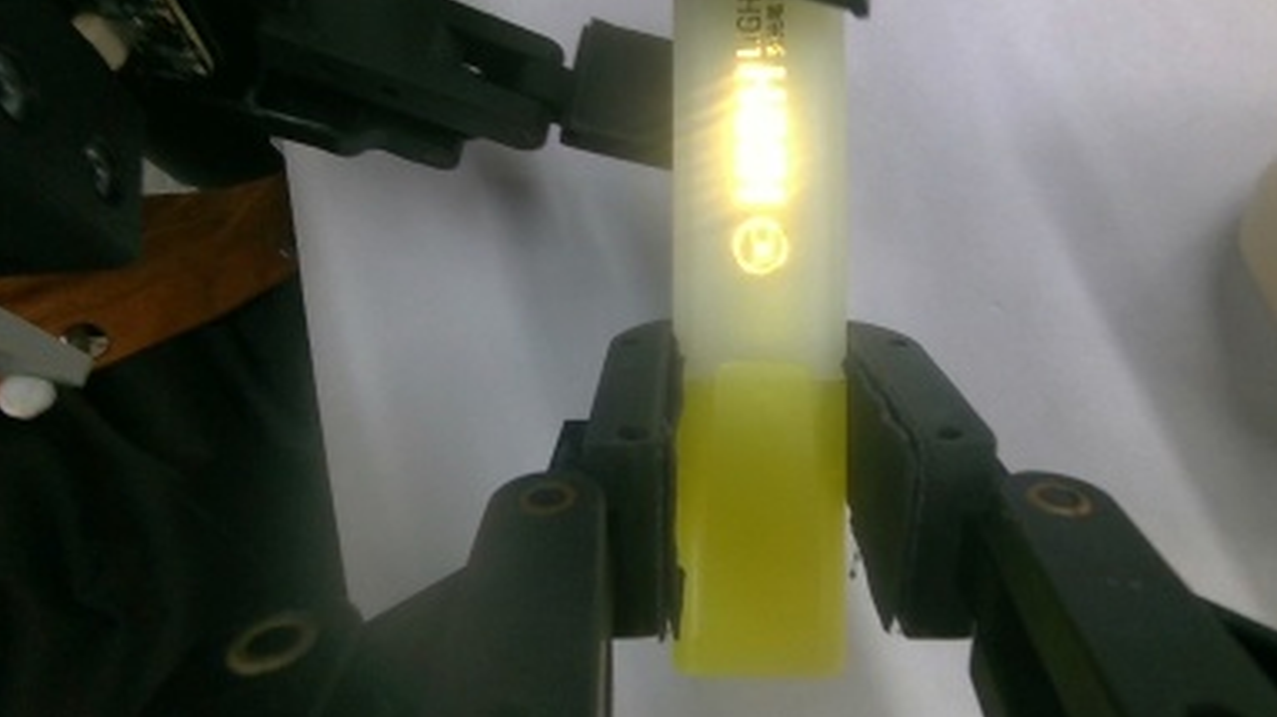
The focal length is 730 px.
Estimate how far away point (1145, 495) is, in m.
0.15
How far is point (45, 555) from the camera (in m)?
0.24
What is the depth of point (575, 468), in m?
0.07
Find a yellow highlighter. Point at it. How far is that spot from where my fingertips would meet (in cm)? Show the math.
Where the fingertips would meet: at (749, 378), depth ≈ 11.2 cm
Yellow highlighter: at (758, 45), depth ≈ 8.6 cm
Ahead = object depth − fingertip depth = 8.6 − 11.2 = -2.6 cm
Right of the fingertips ≈ -0.1 cm
Down from the fingertips ≈ -4.1 cm
Distance = √(ahead² + right² + down²) = √((-2.6)² + (-0.1)² + (-4.1)²) = 4.9 cm
